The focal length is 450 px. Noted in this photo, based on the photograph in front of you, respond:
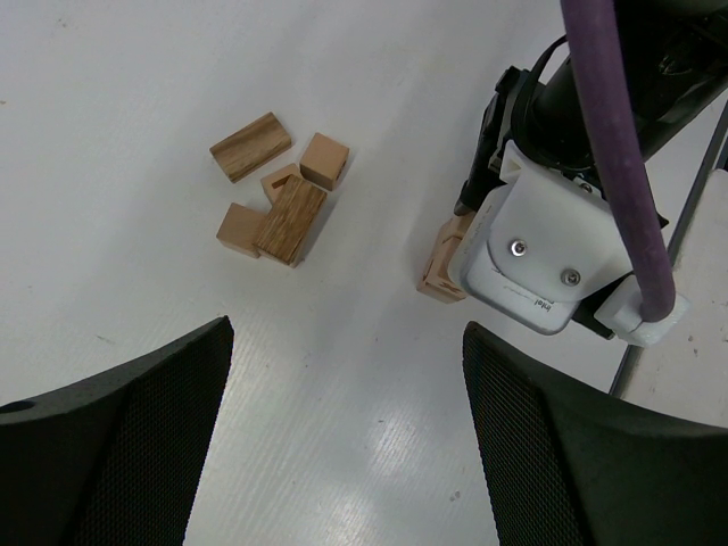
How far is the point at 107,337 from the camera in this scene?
0.34 metres

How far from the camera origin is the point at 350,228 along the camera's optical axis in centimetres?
37.1

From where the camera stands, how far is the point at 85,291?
0.34 metres

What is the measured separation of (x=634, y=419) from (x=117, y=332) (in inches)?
13.93

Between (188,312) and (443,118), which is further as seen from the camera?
(443,118)

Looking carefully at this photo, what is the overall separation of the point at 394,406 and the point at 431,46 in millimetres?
319

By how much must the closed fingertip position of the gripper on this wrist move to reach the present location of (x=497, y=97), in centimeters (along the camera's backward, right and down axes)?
(-8.5, 7.8, -11.2)

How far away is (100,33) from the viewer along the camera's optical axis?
0.37m

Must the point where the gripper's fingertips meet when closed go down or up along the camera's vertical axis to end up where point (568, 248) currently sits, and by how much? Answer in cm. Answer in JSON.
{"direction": "up", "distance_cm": 2.6}

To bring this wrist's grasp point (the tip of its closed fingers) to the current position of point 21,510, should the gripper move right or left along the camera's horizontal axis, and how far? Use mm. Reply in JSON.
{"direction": "left", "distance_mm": 42}

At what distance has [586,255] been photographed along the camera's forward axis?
0.452 feet

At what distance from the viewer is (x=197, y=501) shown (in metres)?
0.33

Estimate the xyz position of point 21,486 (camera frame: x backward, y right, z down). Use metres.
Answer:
(-0.060, -0.046, 0.029)

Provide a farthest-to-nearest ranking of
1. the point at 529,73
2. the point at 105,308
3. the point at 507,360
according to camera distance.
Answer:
the point at 105,308 → the point at 529,73 → the point at 507,360

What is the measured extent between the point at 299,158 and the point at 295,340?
15.1 cm

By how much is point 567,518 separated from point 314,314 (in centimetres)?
29.3

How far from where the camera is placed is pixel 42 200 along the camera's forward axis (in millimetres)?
346

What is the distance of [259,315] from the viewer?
0.35 metres

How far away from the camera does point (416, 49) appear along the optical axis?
15.78 inches

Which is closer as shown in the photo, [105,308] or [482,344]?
[482,344]

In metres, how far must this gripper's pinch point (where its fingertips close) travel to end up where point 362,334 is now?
0.21

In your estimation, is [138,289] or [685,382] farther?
[685,382]

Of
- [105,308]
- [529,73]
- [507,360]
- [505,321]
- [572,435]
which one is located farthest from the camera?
[505,321]

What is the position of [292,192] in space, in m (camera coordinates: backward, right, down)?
(-0.324, -0.050, -0.060)

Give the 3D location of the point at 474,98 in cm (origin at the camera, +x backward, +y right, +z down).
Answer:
(-40.0, 10.2, -16.0)

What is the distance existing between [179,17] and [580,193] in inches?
15.13

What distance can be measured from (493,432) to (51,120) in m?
0.41
